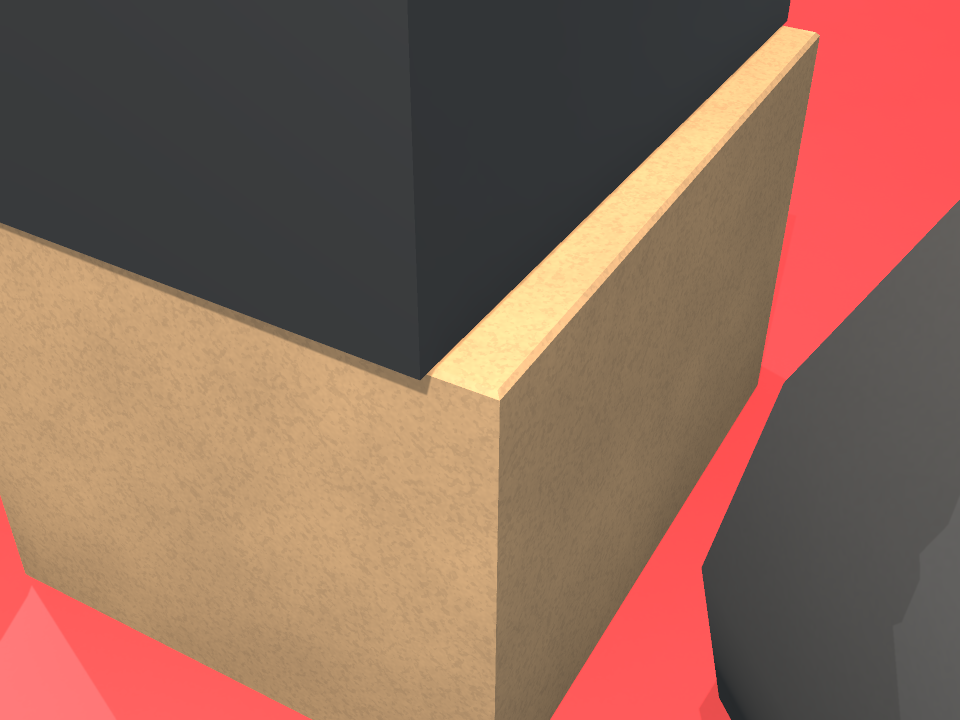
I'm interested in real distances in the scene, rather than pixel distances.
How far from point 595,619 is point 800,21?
13.13 inches

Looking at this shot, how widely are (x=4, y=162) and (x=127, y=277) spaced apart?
23 mm

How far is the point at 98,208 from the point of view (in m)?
0.169

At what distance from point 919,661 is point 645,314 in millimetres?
108

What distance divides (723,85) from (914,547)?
0.145 m

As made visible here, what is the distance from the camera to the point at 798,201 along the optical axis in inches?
14.66

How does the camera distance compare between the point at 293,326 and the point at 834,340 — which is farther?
the point at 293,326

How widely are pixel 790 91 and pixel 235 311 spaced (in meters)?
0.125

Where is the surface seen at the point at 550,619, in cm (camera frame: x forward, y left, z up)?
(20.2, -1.2, -4.3)

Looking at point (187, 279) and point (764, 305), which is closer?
point (187, 279)

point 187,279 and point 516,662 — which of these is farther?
point 516,662

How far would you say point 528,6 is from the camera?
0.147 meters

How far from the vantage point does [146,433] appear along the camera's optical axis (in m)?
0.198

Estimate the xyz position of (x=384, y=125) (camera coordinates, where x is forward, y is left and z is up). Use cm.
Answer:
(13.4, 1.0, 2.6)

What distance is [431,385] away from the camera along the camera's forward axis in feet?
0.516

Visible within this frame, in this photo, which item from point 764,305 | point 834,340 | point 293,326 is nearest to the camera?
point 834,340

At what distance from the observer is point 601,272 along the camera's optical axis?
0.572 feet

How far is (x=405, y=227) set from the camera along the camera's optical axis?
0.461ft

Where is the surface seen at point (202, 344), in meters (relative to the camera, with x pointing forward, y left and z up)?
(0.177, 0.040, 0.002)

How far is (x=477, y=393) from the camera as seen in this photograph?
15.4cm

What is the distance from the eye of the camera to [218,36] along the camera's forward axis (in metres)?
0.140

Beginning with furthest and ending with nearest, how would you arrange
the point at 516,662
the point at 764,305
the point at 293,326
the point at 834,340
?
the point at 764,305 → the point at 516,662 → the point at 293,326 → the point at 834,340

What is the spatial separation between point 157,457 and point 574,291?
0.077 m
